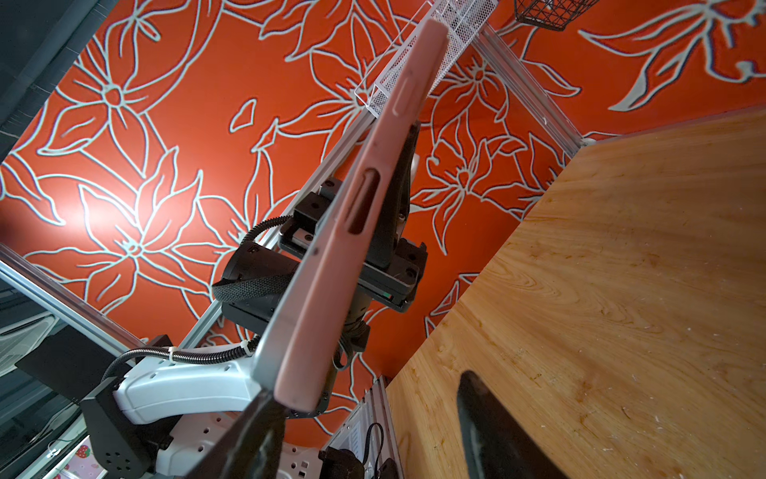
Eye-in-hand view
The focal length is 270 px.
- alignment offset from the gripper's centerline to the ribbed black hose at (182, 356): 20.4 cm to the left, 15.5 cm down
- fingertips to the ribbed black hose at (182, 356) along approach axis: 14.2 cm
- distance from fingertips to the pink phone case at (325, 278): 4.9 cm
